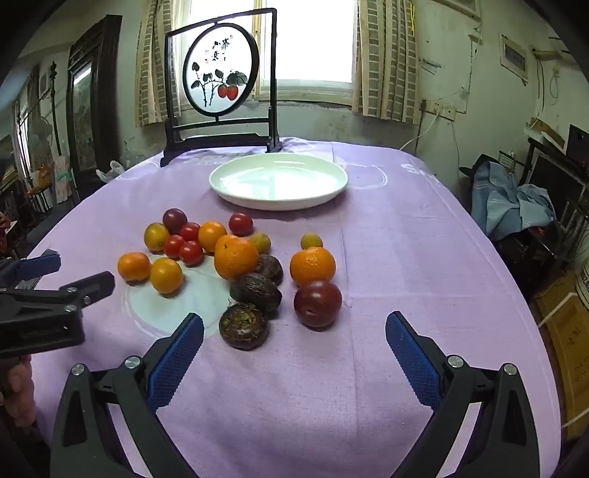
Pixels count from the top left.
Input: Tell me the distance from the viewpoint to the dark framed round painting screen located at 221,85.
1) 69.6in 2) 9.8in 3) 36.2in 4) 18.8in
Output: 4) 18.8in
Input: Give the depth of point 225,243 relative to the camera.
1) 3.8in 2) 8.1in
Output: 2) 8.1in
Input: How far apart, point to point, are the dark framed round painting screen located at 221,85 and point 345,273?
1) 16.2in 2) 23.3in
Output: 2) 23.3in
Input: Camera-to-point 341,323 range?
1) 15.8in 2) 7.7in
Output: 2) 7.7in
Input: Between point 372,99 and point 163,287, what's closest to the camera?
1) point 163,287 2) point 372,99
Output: 1) point 163,287
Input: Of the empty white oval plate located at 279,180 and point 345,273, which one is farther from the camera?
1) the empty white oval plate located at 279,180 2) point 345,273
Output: 1) the empty white oval plate located at 279,180
